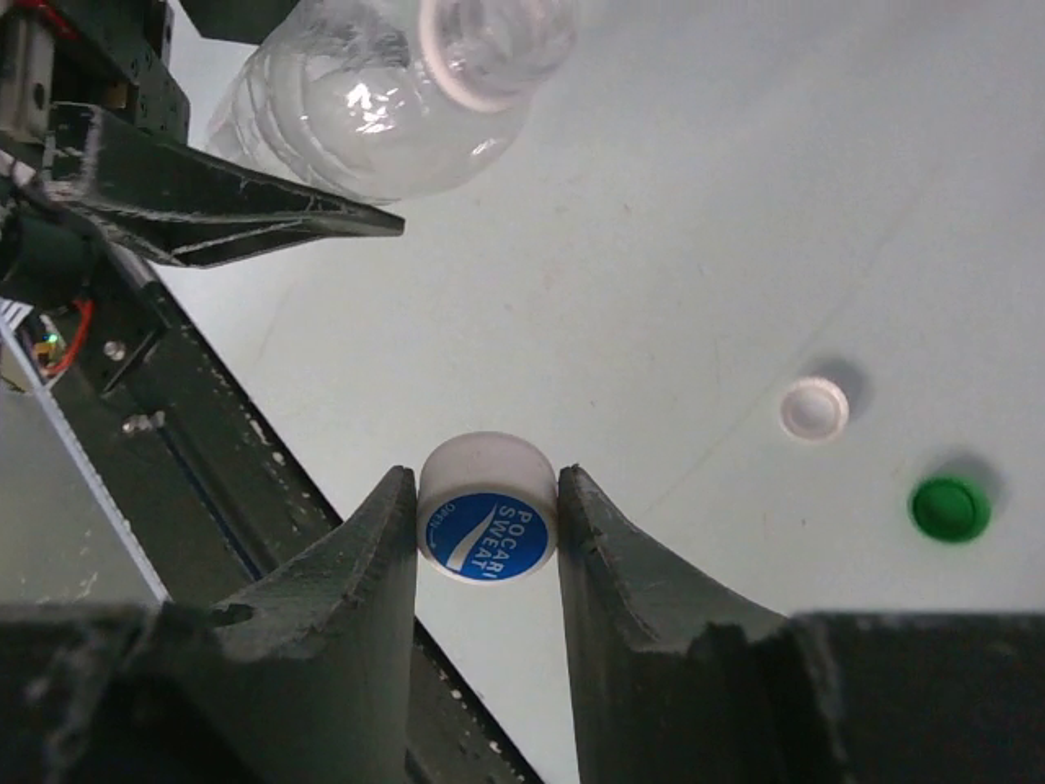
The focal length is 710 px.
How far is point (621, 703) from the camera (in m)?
0.073
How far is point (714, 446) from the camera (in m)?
0.351
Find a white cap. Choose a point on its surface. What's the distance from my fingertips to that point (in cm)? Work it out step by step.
Where the fingertips would meet: pixel (489, 477), depth ≈ 14.9 cm
White cap: pixel (489, 482), depth ≈ 13.0 cm
Ahead = object depth - fingertip depth = 13.0 - 14.9 = -1.9 cm
Right of the fingertips ≈ 0.0 cm
Down from the fingertips ≈ -0.1 cm
Straight-line distance = sqrt(ahead^2 + right^2 + down^2) = sqrt((-1.9)^2 + 0.0^2 + (-0.1)^2) = 1.9 cm
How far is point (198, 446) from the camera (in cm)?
46.3
